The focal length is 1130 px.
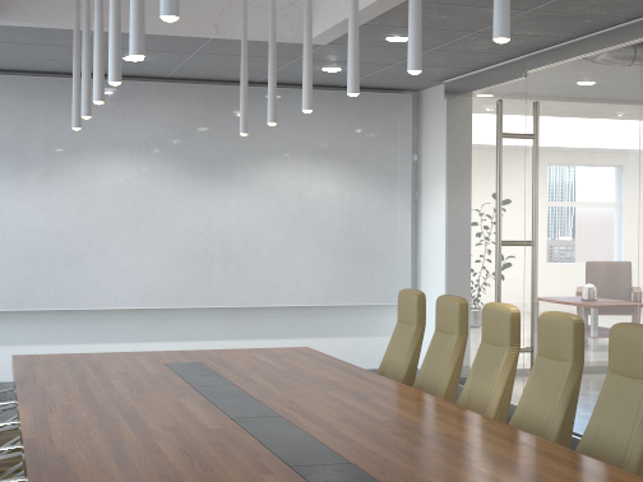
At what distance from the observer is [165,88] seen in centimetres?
1246

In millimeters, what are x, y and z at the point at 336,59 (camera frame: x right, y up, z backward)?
(146, 1760, -10976)

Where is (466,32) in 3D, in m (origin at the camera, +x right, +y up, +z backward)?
(1.20, 1.73, -9.34)

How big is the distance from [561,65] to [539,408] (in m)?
4.50

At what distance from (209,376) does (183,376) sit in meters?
0.17

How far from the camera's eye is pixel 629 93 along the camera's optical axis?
8.82 metres

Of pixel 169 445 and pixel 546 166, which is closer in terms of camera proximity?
pixel 169 445

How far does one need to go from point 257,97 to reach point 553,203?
4076mm

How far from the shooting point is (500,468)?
4565 millimetres

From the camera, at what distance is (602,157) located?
9212 millimetres

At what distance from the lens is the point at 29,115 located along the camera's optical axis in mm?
12080

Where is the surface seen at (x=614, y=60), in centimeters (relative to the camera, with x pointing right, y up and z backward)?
(237, 146, -904)

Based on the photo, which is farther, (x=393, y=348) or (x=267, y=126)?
(x=267, y=126)

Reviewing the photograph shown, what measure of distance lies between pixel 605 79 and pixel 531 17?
0.97 meters

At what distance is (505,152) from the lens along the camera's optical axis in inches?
434

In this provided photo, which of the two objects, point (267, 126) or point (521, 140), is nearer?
point (521, 140)

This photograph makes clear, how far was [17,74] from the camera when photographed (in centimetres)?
1224

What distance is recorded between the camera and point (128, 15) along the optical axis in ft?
30.8

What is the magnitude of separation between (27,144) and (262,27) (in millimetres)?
3614

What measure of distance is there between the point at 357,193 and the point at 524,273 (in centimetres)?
302

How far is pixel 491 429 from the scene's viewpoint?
17.9ft

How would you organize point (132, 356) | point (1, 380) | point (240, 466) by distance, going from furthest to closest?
1. point (1, 380)
2. point (132, 356)
3. point (240, 466)

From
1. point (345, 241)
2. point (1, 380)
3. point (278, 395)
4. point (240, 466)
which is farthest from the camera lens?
point (345, 241)
